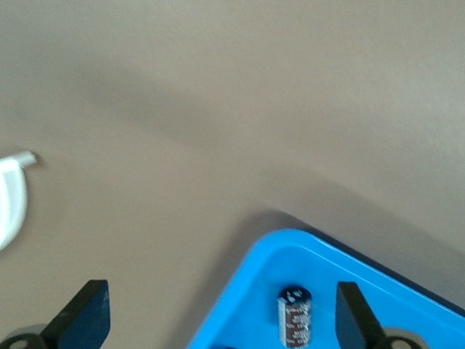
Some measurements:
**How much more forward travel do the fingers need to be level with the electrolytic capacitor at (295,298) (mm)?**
167 mm

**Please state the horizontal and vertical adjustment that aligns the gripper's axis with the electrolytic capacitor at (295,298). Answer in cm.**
Right: 5.3 cm; down: 7.8 cm

